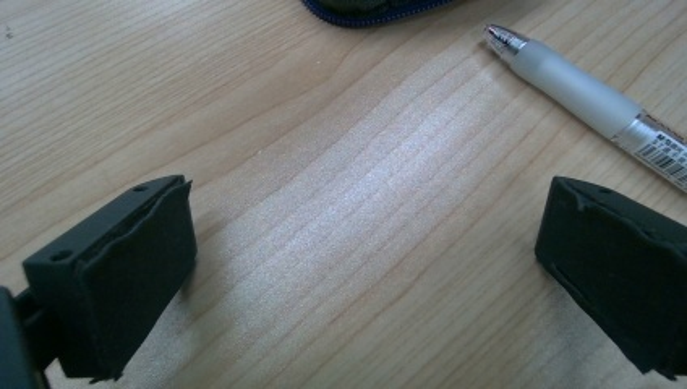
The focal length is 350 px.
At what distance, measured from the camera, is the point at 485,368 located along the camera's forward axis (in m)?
0.087

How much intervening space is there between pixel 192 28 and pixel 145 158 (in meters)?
0.054

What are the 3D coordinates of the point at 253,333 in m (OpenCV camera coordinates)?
(-0.023, 0.035, 0.090)

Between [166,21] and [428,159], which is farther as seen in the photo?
[166,21]

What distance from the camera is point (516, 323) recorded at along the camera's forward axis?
0.091 meters

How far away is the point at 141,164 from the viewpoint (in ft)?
0.352

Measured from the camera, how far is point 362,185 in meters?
0.105

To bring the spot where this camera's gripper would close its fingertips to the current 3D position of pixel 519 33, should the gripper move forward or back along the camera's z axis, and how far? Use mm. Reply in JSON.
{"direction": "forward", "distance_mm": 19}

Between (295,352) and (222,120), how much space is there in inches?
2.90

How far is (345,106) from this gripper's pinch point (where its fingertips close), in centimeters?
3.3

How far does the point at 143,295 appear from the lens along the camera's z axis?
0.067 meters

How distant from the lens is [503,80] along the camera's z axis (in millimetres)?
121

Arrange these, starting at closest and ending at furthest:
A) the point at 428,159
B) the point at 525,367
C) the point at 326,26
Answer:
the point at 525,367 < the point at 428,159 < the point at 326,26

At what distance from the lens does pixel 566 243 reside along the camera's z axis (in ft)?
0.246

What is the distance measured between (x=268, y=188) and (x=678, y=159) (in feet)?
0.385

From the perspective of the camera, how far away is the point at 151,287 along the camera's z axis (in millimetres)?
70

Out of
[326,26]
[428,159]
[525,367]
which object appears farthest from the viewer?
[326,26]

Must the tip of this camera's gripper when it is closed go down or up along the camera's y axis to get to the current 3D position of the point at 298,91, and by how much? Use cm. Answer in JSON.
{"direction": "up", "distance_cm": 3.7}

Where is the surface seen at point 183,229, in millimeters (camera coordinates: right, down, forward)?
(-37, 8, 81)

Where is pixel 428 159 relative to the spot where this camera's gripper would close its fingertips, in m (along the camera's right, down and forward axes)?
(0.016, -0.013, -0.003)

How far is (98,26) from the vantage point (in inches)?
5.05

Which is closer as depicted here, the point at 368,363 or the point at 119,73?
the point at 368,363

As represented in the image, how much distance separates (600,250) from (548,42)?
95mm

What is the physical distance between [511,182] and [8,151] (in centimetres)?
15.5

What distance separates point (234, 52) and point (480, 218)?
0.327 feet

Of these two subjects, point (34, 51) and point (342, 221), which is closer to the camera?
point (342, 221)

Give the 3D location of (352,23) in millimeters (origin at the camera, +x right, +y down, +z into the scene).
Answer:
(3, -62, 126)
